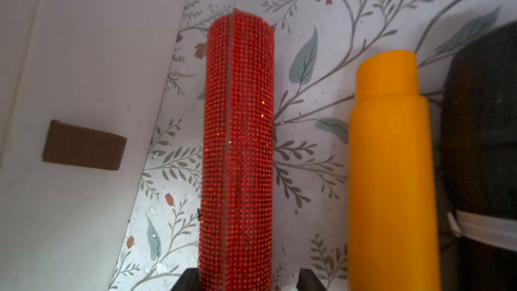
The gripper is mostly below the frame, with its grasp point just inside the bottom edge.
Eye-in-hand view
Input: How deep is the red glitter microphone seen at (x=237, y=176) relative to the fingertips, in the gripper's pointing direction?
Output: 2.0cm
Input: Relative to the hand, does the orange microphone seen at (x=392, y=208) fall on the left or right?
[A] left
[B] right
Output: B
